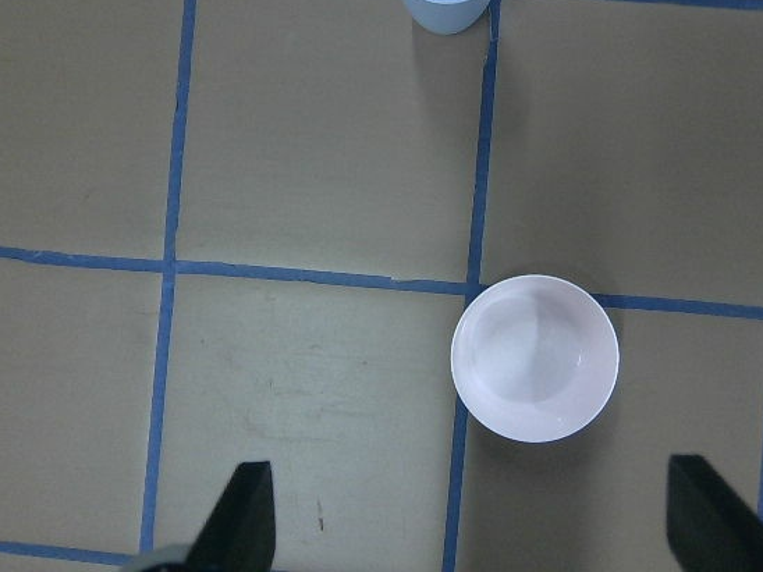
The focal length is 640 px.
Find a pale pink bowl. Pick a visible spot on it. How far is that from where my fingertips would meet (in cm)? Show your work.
Where the fingertips would meet: at (465, 471), depth ~ 16.0 cm
Pale pink bowl: at (535, 358), depth ~ 49.7 cm
Ahead = object depth - fingertip depth = 49.7 - 16.0 = 33.7 cm
Right of the fingertips ~ 7.9 cm
Down from the fingertips ~ 3.5 cm
Total distance = sqrt(ahead**2 + right**2 + down**2) = sqrt(33.7**2 + 7.9**2 + 3.5**2) = 34.8 cm
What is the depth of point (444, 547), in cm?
50.2
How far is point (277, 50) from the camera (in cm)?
50.5
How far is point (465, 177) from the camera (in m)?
0.50
